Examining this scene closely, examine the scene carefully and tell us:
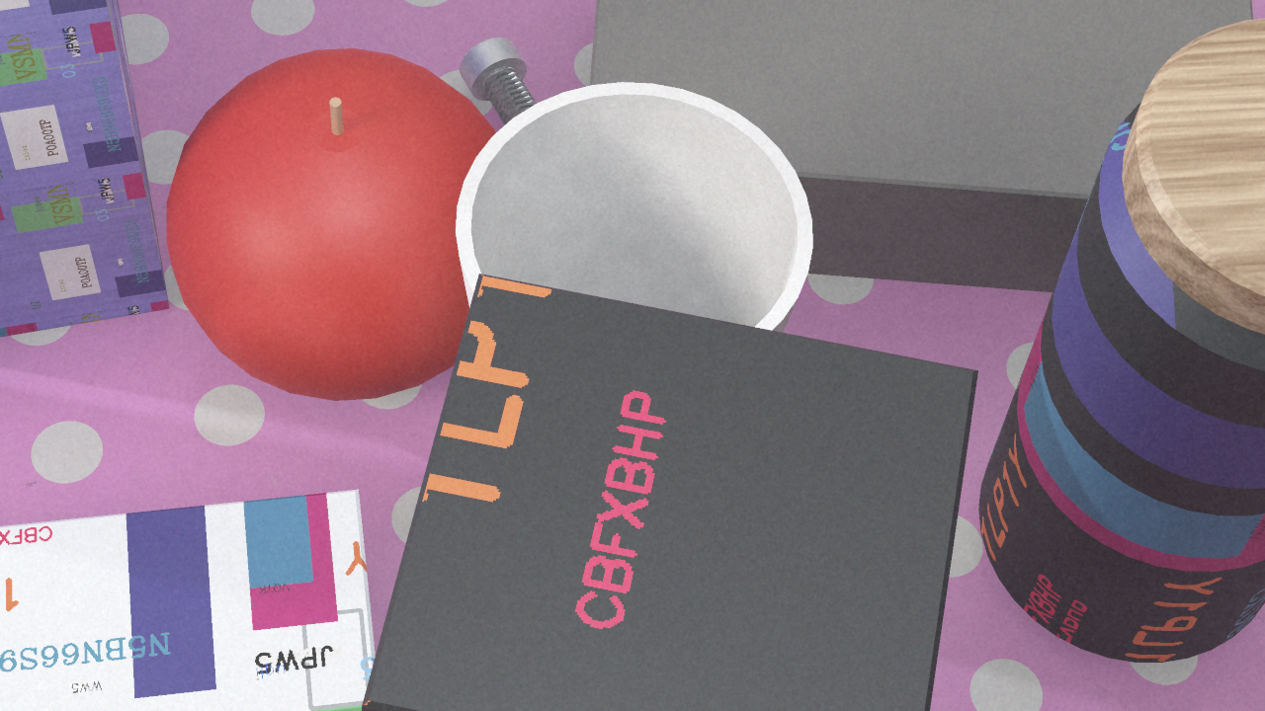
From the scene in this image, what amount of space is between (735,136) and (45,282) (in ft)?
0.57

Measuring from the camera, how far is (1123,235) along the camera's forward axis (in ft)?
1.48

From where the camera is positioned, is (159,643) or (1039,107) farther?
(1039,107)

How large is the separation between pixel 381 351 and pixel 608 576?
210 millimetres

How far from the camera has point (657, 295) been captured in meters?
0.55

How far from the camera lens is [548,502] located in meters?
0.34

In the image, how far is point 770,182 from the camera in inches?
19.64

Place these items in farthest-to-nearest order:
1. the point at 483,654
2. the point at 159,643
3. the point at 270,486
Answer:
the point at 270,486, the point at 159,643, the point at 483,654

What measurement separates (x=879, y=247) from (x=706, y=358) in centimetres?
24.7

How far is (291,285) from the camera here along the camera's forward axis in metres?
0.53

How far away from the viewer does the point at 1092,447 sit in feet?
1.61

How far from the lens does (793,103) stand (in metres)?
0.58

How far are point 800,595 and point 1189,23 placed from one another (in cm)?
30.8

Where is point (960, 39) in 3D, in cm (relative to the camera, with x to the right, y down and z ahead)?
(7.9, -7.6, 59.2)

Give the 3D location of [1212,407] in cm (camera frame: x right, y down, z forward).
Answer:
(10.7, 1.0, 45.6)

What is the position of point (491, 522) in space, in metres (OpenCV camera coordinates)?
(-0.019, 0.023, 0.337)

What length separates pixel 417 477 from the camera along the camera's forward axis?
572 mm

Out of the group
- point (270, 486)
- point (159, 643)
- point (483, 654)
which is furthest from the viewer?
point (270, 486)

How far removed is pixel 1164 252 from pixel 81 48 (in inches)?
8.65

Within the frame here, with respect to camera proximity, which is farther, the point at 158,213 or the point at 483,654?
the point at 158,213

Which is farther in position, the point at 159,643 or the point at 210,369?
the point at 210,369

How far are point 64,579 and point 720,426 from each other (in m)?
0.21

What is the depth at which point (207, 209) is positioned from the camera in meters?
0.53
